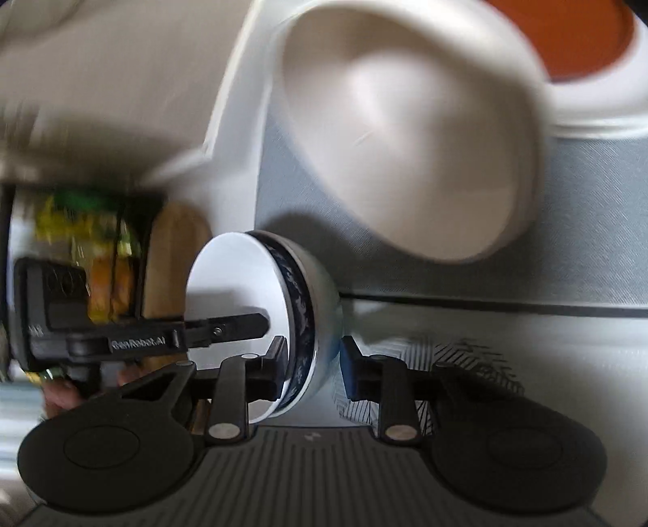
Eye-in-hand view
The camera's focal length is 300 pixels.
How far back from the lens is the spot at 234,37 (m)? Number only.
0.261
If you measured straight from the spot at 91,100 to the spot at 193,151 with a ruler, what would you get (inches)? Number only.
5.0
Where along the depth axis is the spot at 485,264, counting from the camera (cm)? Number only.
13.5
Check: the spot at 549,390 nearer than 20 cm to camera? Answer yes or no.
Yes.
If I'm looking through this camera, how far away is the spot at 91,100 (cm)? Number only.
17.7
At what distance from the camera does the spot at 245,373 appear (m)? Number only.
0.085
